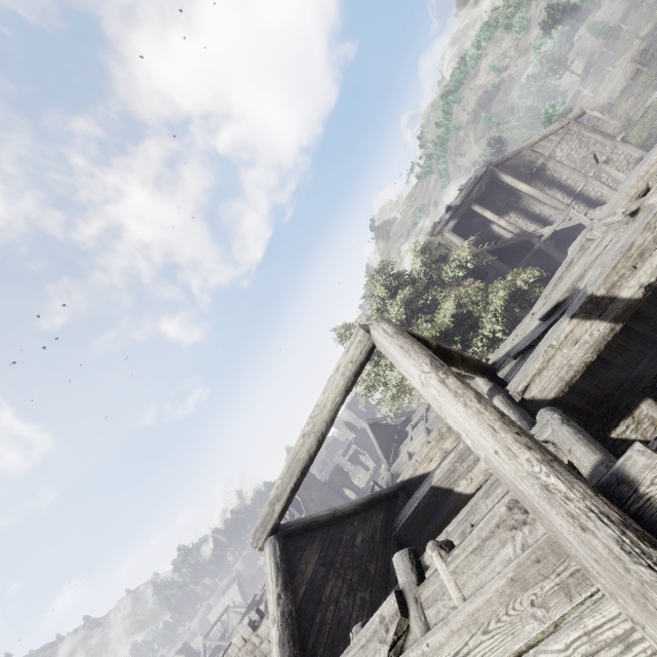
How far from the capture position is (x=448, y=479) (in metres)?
7.39

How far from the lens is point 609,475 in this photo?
2.42m

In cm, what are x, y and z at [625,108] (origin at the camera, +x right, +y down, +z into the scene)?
(3517, -2606, 3888)

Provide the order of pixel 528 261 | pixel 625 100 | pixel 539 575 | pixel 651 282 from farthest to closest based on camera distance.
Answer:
pixel 625 100 > pixel 528 261 > pixel 651 282 > pixel 539 575

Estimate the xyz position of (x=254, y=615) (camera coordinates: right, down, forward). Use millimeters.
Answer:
(-2892, 11150, 12766)

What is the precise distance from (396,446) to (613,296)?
25625mm

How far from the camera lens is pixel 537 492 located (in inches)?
93.1

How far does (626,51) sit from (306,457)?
88.3 metres

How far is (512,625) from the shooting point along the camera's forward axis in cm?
242

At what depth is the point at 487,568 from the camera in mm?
2834

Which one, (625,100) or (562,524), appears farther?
(625,100)

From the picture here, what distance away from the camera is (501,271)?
68.9 ft

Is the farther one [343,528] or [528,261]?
[528,261]

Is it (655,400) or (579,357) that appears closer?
(579,357)

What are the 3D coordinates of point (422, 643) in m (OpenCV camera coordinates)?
(0.82, 2.76, 2.88)

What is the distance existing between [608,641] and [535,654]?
0.49 metres

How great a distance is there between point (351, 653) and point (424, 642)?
1043 mm

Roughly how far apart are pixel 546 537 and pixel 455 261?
647 inches

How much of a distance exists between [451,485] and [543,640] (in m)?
5.39

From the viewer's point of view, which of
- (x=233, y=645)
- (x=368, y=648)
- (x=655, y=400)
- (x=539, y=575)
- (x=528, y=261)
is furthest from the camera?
(x=528, y=261)

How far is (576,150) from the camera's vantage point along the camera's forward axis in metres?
20.8

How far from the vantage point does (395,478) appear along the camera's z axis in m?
24.6

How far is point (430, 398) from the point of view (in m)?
3.67
